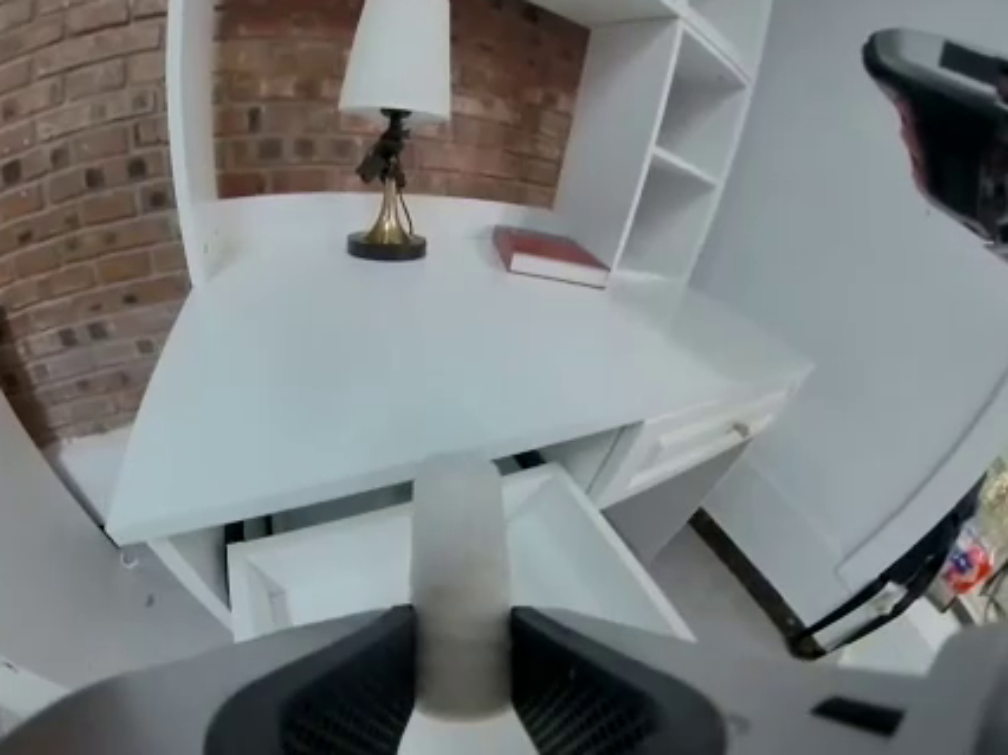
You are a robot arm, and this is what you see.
Grasp planning: width of the small white cylinder @ x=464, y=576 (millimetres)? Just the number. 32
Nearer to camera: the drawer @ x=592, y=562, or the small white cylinder @ x=464, y=576? small white cylinder
